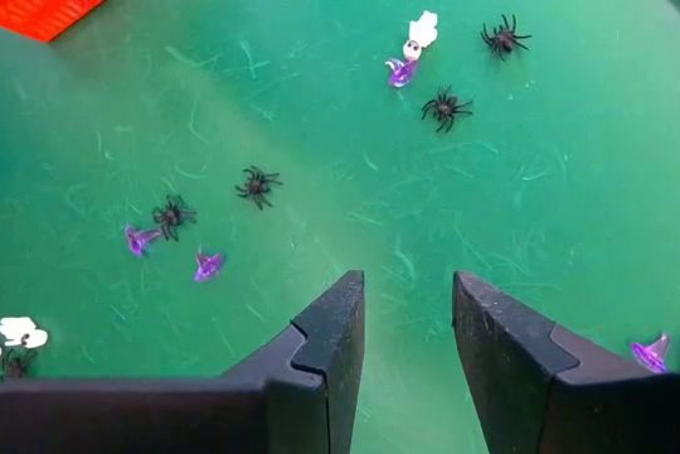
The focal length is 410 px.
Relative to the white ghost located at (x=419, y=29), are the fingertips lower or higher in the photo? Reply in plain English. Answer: In the photo, the fingertips appear lower than the white ghost located at (x=419, y=29).
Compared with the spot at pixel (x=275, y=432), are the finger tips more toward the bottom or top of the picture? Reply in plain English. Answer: The finger tips are closer to the top edge than the spot at pixel (x=275, y=432).
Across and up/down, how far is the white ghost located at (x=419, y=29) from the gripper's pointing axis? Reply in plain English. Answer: The sideways and vertical offset from the gripper's axis to the white ghost located at (x=419, y=29) is 18 millimetres right and 83 millimetres up.
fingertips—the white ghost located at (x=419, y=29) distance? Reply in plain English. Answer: From the end effector fingertips to the white ghost located at (x=419, y=29) it is 238 millimetres.
